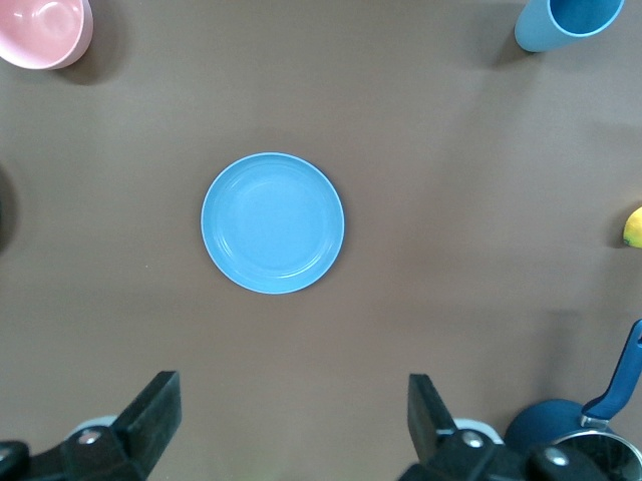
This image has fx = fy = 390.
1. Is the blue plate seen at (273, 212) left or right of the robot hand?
left
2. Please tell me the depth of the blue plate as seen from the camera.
556 millimeters
